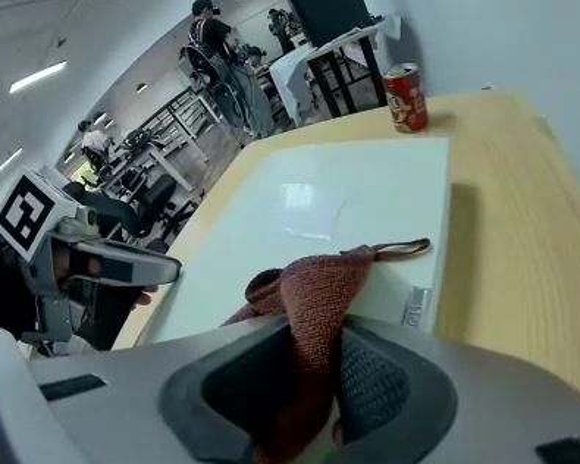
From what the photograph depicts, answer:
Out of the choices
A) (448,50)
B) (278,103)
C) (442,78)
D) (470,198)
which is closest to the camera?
(470,198)

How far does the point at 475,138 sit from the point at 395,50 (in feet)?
6.276

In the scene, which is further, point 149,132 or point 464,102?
point 149,132

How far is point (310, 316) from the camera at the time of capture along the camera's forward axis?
0.092 meters

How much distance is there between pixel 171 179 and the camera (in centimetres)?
184.1

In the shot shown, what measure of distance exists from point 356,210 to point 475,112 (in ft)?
0.884

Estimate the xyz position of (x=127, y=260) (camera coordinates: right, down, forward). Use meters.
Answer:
(-0.155, 0.030, 0.191)

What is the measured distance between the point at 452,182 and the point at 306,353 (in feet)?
0.716

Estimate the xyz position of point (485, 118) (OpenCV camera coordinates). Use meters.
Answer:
(0.266, -0.150, 0.210)

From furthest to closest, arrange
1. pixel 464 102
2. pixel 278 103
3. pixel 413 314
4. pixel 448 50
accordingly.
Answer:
pixel 278 103 > pixel 448 50 > pixel 464 102 > pixel 413 314

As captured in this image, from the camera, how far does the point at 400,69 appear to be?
22.6 cm

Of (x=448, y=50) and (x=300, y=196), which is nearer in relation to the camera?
(x=300, y=196)

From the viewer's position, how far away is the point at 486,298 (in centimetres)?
12.4

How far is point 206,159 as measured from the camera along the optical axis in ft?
10.917

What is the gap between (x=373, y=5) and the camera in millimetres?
1217

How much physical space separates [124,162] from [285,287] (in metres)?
3.266

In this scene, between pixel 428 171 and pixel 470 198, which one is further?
pixel 470 198

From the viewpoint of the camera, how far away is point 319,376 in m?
0.091

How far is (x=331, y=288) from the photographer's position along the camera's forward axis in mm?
95

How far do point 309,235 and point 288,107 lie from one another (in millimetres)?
1730

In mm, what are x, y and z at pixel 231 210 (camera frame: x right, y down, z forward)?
(-71, -25, 266)

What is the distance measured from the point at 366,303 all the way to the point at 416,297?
2.9 centimetres

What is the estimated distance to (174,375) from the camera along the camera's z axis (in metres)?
0.058
